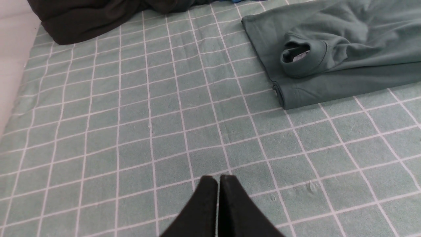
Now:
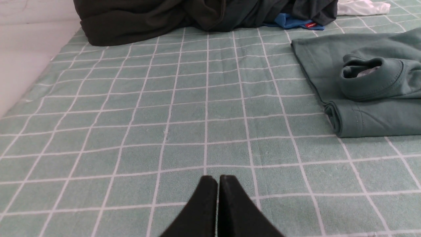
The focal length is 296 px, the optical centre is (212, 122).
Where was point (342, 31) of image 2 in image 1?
[285, 0]
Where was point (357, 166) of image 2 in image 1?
[298, 132]
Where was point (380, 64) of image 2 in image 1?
[309, 48]
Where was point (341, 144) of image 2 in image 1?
[286, 115]
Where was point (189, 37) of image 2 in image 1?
[149, 22]
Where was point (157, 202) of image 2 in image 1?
[157, 185]
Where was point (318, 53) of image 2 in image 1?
[265, 29]
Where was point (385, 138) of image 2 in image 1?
[319, 104]
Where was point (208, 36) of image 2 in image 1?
[166, 19]
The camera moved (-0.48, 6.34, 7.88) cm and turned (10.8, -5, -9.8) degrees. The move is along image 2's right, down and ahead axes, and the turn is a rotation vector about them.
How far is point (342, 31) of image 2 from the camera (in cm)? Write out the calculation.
In image 1: (285, 0)
Lens distortion: small
With the camera's turn undone = (285, 0) rotated by (-10.8, 5, 9.8) degrees = (323, 74)
Shift in y = 74 - 31 = 43 px
Pixels from centre = 74 - 122 = -48 px
Depth = (focal length · move down - pixels from centre · move ahead) / shift = (296 · 6.34 - (-48) · 7.88) / 43 = (1876.64 - (-378.24)) / 43 = 2254.88 / 43 = 52.4 cm
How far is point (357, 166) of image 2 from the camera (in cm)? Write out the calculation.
In image 1: (298, 132)
Lens distortion: small
With the camera's turn undone = (298, 132) rotated by (-10.8, 5, 9.8) degrees = (322, 208)
Shift in y = 208 - 166 = 42 px
Pixels from centre = 208 - 122 = 86 px
Depth = (focal length · move down - pixels from centre · move ahead) / shift = (296 · 6.34 - 86 · 7.88) / 42 = (1876.64 - 677.68) / 42 = 1198.96 / 42 = 28.5 cm
